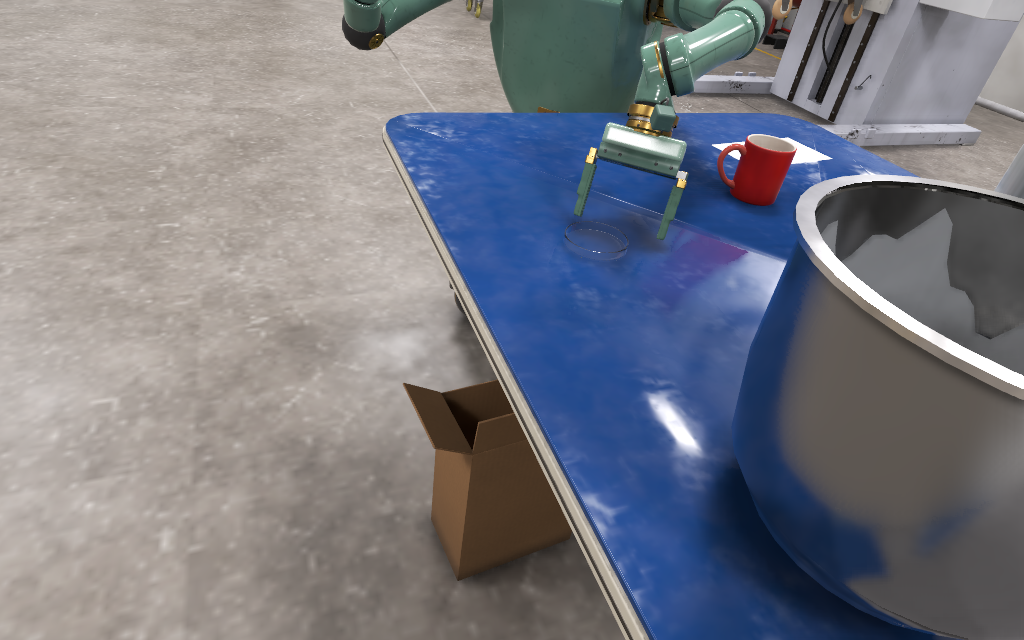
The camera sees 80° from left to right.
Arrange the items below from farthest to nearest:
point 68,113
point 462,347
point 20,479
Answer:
point 68,113 → point 462,347 → point 20,479

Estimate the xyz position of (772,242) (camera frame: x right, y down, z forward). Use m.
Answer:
(0.390, -0.116, 0.921)

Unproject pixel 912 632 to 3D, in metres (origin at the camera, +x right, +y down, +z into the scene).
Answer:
(0.285, 0.223, 0.438)

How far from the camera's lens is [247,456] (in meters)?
1.449

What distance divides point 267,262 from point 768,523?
6.511 ft

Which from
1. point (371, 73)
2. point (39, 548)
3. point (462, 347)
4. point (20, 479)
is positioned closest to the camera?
point (39, 548)

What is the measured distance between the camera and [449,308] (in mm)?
2023

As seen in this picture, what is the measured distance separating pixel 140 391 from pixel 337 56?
3356mm

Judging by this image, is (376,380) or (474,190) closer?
(474,190)

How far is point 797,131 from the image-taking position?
1.398 m

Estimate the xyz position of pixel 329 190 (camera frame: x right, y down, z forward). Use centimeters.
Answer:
(-77.3, -54.8, 260.5)

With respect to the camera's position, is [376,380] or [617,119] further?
[376,380]

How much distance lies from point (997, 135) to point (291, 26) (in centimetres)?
544.8

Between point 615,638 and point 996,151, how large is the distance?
4779 millimetres

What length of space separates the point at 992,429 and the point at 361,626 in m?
1.140

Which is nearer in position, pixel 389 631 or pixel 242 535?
pixel 389 631

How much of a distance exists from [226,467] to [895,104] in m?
4.492

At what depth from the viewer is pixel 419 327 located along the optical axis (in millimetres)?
1922

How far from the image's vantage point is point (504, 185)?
0.972m

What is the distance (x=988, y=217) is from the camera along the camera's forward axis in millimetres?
479

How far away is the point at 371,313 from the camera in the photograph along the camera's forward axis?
76.82 inches

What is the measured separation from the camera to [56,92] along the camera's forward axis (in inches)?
122.95

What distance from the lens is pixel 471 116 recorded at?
3.993 feet
